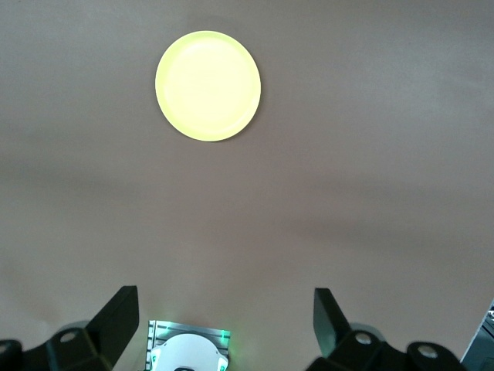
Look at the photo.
- Work out how much the end effector should move sideways and vertically to point at the yellow plate at (208,80). (Unit: millimetres)
- 57 mm to the left, then 205 mm up.
